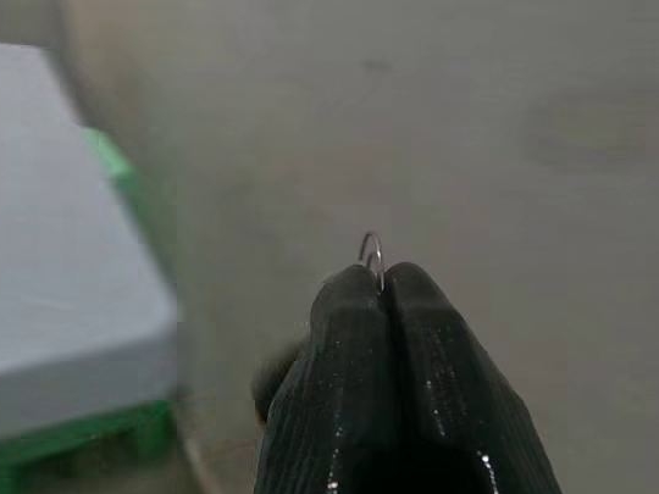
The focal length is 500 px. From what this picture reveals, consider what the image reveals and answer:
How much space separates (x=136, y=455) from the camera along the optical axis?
3.058 feet

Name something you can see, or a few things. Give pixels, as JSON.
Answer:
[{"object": "thin silver wire ring", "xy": [371, 253]}]

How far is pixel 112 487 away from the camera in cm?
87.9

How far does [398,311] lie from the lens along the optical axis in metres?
0.08

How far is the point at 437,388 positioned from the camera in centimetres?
6.1

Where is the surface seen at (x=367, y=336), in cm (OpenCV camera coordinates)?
(0.5, 1.2, 6.8)

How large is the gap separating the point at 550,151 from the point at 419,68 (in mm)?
114

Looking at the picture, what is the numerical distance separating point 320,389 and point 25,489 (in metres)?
1.02

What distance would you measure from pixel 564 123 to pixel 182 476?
36.20 inches

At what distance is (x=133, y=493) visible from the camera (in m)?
0.88

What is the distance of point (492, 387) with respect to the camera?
0.06 metres

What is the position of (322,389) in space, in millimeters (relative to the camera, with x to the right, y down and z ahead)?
(-1, 18, 61)

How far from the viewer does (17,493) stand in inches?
32.73

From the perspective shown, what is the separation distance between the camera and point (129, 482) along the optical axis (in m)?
0.89
